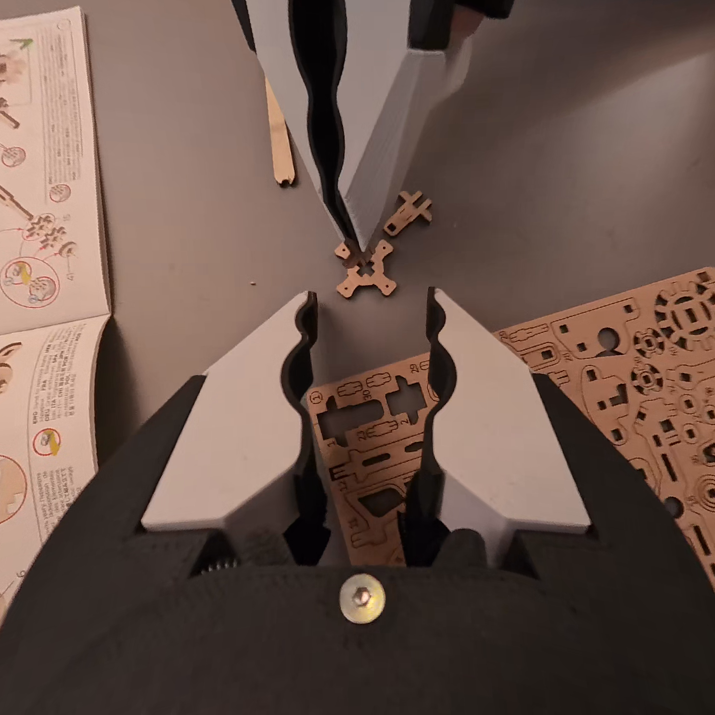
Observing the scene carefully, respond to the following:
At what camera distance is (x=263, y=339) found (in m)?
0.108

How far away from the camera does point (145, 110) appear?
171mm

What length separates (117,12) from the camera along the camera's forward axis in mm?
178

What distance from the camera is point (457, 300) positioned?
157 millimetres

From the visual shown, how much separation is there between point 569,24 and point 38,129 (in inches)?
9.97

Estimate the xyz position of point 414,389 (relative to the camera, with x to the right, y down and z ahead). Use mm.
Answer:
(23, 12, 153)

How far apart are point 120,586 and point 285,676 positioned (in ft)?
0.094

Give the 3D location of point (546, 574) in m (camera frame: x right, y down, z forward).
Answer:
(0.028, 0.031, 0.057)

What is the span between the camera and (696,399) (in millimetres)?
148

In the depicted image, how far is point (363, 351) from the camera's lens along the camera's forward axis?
0.155 metres

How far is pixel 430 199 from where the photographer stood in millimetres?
163

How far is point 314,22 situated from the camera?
4.04 inches

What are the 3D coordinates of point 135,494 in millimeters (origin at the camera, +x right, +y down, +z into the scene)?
(-38, 23, 71)

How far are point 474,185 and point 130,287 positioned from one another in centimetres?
15.2

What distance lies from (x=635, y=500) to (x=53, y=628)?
0.088 meters

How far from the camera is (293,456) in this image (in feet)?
0.250

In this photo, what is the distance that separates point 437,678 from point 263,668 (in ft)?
0.065
